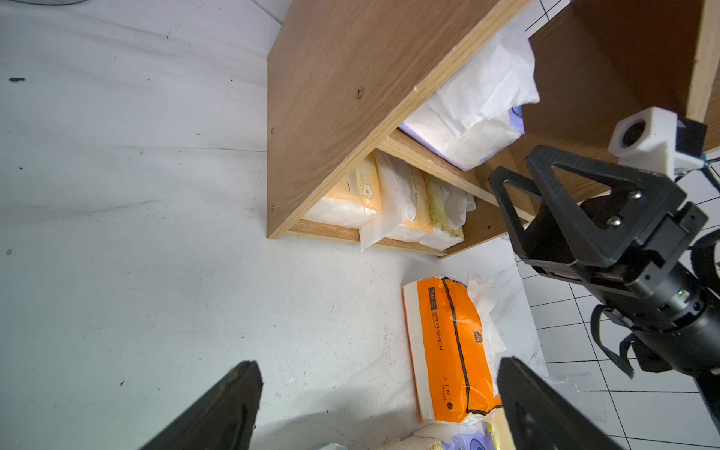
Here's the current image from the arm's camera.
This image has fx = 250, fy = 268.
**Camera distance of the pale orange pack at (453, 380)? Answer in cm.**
Approx. 28.5 centimetres.

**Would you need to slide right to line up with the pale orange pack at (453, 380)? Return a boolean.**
True

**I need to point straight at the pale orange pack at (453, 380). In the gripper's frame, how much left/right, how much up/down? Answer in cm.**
9.5 centimetres to the right, 18.6 centimetres down.

